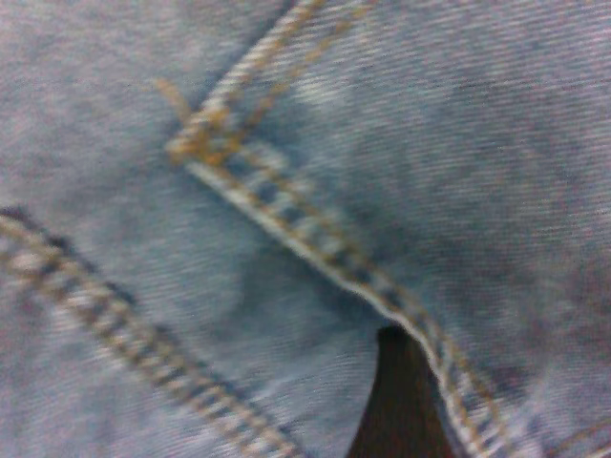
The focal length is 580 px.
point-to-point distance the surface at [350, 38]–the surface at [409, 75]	0.5 inches
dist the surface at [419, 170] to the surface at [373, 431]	2.1 inches
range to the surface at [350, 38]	4.6 inches
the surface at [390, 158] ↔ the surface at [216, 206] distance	1.4 inches
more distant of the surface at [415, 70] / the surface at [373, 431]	the surface at [415, 70]
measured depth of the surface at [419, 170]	4.6 inches
